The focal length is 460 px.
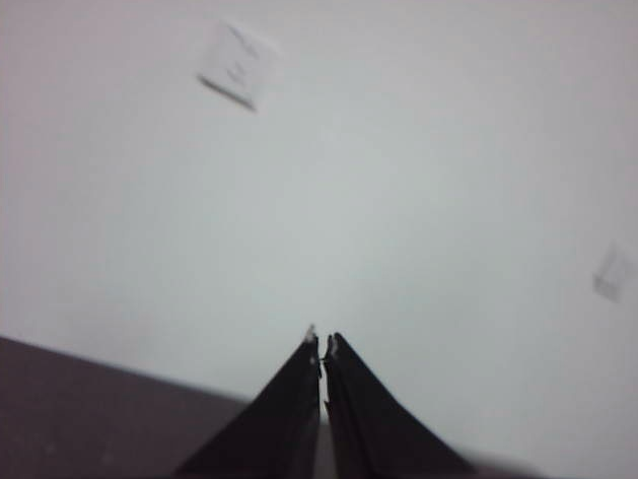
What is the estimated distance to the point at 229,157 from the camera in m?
0.701

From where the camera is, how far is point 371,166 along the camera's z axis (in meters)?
0.767

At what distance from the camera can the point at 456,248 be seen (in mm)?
845

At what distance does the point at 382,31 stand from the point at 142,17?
0.353 m

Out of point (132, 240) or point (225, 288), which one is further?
point (225, 288)

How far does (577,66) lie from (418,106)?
0.320 meters

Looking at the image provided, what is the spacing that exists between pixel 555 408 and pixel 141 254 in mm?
928

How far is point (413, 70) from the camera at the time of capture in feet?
2.465

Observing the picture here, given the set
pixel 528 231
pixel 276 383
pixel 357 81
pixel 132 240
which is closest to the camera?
pixel 276 383

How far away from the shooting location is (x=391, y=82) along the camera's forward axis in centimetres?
74.4

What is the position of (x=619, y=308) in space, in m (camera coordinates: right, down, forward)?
(0.648, 0.148, 0.993)

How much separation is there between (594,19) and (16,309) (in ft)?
3.464

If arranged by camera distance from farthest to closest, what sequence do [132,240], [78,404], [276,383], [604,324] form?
[604,324], [132,240], [78,404], [276,383]

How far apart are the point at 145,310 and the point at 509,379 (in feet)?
2.419

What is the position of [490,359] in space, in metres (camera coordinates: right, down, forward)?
(0.349, 0.245, 0.938)

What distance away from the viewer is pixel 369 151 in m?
0.761

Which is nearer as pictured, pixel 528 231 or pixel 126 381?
pixel 126 381

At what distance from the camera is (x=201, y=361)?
0.769 meters

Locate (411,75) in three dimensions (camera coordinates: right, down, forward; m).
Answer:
(0.151, -0.268, 0.752)

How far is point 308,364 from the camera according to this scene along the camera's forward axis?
104 millimetres

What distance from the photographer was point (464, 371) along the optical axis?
0.929 metres

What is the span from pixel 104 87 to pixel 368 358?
0.612 meters
